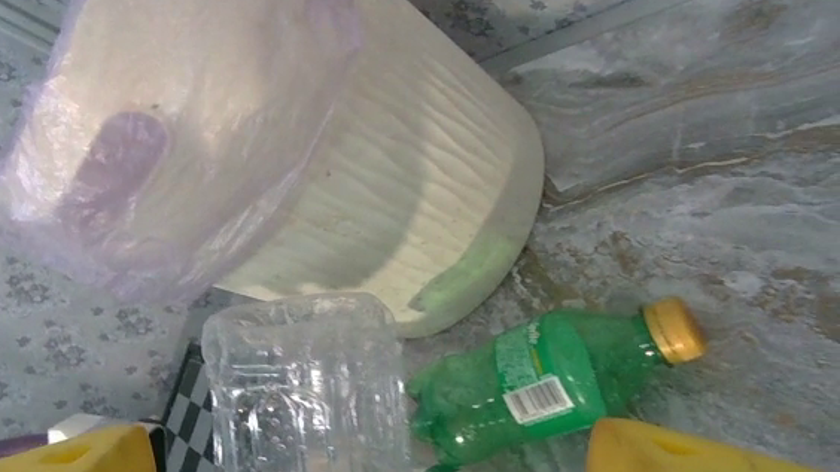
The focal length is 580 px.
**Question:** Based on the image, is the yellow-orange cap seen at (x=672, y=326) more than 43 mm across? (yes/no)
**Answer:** no

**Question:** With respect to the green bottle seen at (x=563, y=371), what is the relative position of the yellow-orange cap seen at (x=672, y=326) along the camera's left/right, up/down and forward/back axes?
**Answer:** right: 46 mm, up: 24 mm, back: 13 mm

